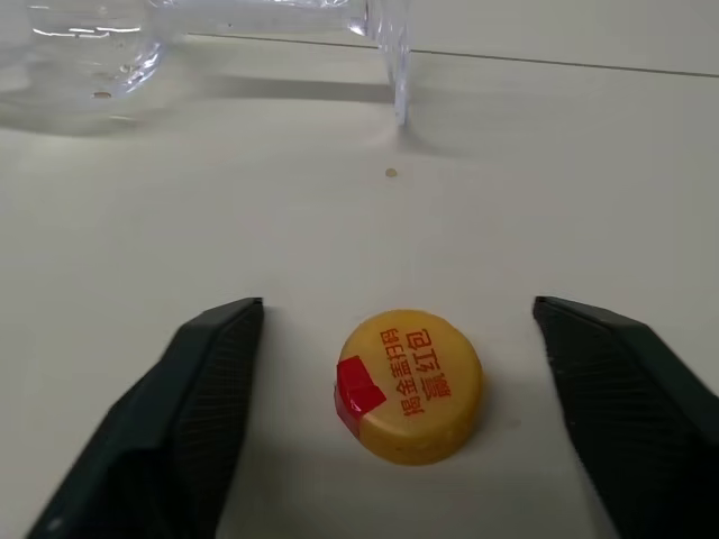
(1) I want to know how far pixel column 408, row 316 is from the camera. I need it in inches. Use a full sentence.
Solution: The distance between the lens and pixel column 408, row 316 is 3.8 in.
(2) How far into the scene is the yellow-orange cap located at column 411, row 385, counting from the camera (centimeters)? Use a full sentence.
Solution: From the lens, the yellow-orange cap located at column 411, row 385 is about 8.7 cm away.
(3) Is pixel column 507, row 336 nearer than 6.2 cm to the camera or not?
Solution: Nope.
